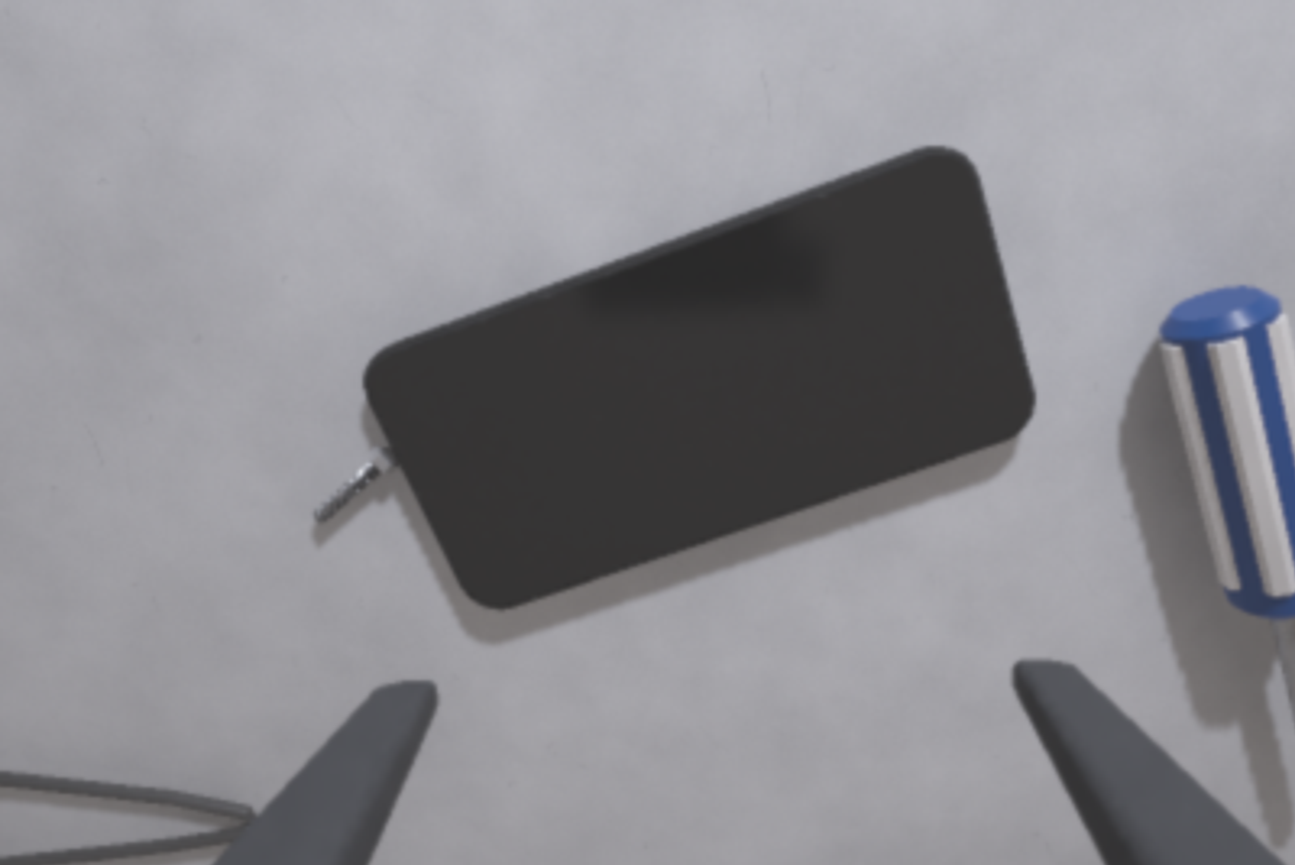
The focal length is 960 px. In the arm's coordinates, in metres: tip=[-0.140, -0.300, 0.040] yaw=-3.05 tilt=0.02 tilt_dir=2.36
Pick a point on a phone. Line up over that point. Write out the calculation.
Phone: at (710, 380)
Spot straight below the gripper: (710, 400)
Offset right in the image ≈ -0.001 m
Offset up in the image ≈ 0.005 m
Image right, in the arm's axes = (cos(yaw), sin(yaw)) = (cos(-3.05), sin(-3.05)) = (-0.996, -0.091)
Image up, in the arm's axes = (-sin(yaw), cos(yaw)) = (0.091, -0.996)
Move = offset right × image right + offset up × image up = -0.001 × (-0.996, -0.091) + 0.005 × (0.091, -0.996) = (0.001, -0.005) m
New position = tip + move = (-0.140, -0.300) + (0.001, -0.005) = (-0.139, -0.305) m
Length of the move = √(0.001² + (-0.005)²) = 0.005 m
Lined up before moving (within 0.02 m)? 0.005 < 0.02, so yes
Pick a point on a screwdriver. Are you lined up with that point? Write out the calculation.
Screwdriver: at (1257, 481)
Spot straight below the gripper: (710, 400)
Offset right in the image ≈ 0.120 m
Offset up in the image ≈ -0.018 m
Image right, in the arm's axes = (cos(yaw), sin(yaw)) = (cos(-3.05), sin(-3.05)) = (-0.996, -0.091)
Image up, in the arm's axes = (-sin(yaw), cos(yaw)) = (0.091, -0.996)
Move = offset right × image right + offset up × image up = 0.120 × (-0.996, -0.091) + (-0.018) × (0.091, -0.996) = (-0.121, 0.007) m
New position = tip + move = (-0.140, -0.300) + (-0.121, 0.007) = (-0.261, -0.293) m
Length of the move = √((-0.121)² + 0.007²) = 0.121 m
Lined up (within 0.02 m)? 0.121 ≥ 0.02, so no
